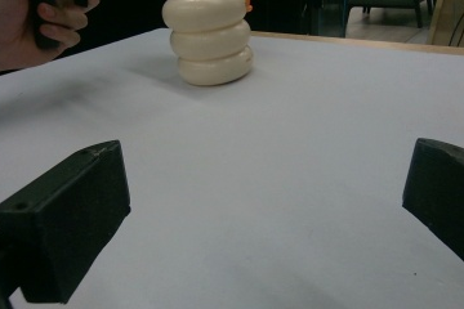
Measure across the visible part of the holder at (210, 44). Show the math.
Real size ≈ 9.4 cm
Edges: (170, 43), (248, 43)
Size in pixels = 248 - 170 = 78 px
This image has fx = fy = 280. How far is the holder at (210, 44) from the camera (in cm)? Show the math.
Depth = focal length · real size / size in pixels = 280 · 9.4 / 78 = 33.7 cm
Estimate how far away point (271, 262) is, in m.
0.15
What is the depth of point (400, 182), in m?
0.18
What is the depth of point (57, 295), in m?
0.06
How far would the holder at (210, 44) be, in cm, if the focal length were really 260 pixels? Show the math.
Depth = focal length · real size / size in pixels = 260 · 9.4 / 78 = 31.3 cm
